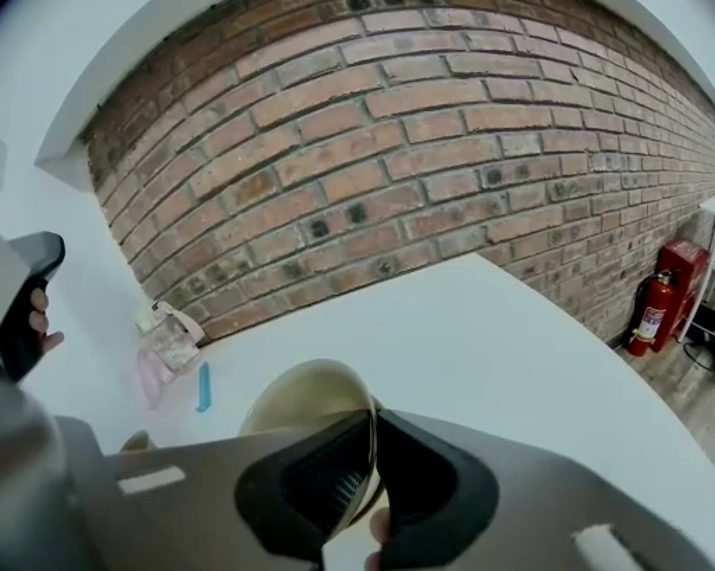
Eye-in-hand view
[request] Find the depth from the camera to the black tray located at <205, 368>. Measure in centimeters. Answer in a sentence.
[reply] This image doesn't seem to have a black tray in it.
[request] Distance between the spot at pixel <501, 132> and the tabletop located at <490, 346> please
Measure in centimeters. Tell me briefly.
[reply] 41.8 centimeters or so.
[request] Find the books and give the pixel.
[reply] I don't see any books in this image.
